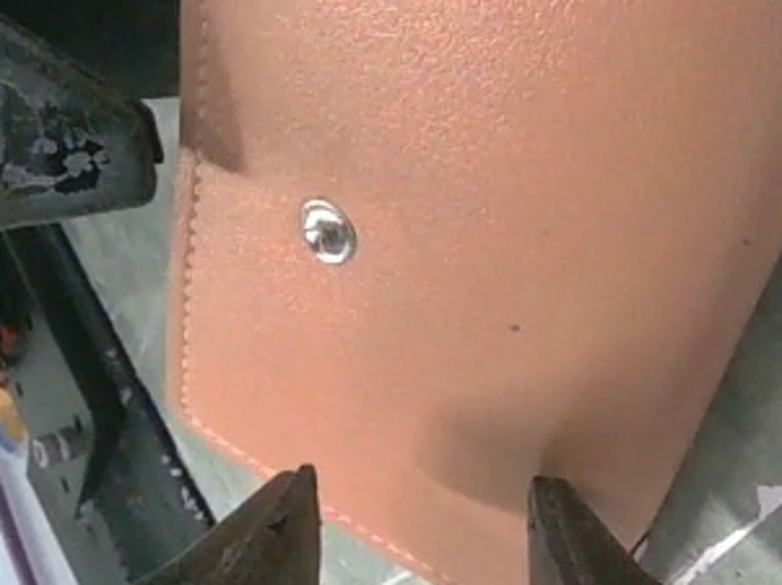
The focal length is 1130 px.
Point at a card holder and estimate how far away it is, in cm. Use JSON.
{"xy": [520, 81], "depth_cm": 11.8}
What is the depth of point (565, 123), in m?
0.118
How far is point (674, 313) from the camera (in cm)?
12.7
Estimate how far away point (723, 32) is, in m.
0.106
